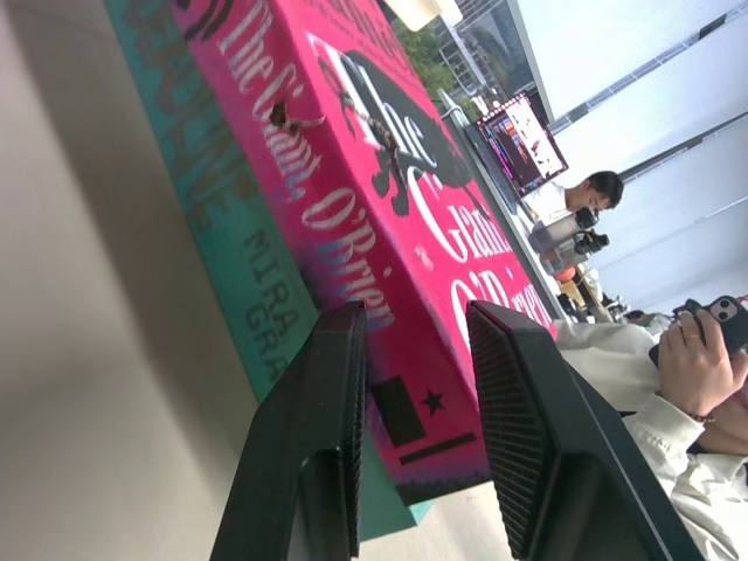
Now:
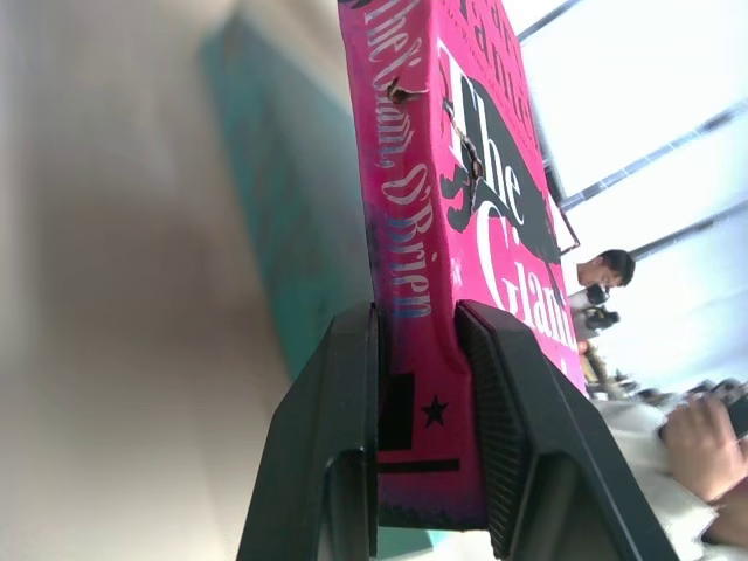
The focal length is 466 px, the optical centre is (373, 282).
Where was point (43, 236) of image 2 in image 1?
out of view
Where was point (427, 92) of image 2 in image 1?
moved
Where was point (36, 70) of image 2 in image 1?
out of view
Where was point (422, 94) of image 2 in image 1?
moved
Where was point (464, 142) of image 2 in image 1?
moved
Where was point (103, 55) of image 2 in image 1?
out of view
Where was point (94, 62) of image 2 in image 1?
out of view
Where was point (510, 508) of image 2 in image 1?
on the gripper
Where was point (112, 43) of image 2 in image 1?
out of view
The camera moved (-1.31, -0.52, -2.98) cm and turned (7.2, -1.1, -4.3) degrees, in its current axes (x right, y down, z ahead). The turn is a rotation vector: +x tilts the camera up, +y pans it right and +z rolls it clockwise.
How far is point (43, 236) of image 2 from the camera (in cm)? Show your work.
In image 1: out of view, so can't triangulate
Estimated depth ≈ 11.8 cm
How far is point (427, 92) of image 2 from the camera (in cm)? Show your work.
In image 1: it moved, so can't triangulate
Estimated depth ≈ 10.3 cm
